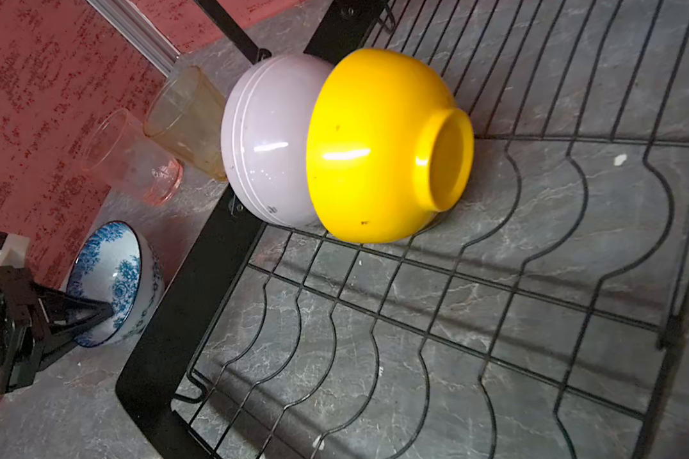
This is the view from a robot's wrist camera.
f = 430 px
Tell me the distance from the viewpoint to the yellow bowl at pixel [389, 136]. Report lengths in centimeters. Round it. 22 cm
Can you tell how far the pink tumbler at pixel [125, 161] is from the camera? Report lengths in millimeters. 485 mm
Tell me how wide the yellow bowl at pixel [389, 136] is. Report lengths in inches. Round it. 4 in
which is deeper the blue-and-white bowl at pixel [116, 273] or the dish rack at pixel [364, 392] The blue-and-white bowl
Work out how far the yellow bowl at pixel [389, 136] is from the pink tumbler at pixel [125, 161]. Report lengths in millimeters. 372 mm
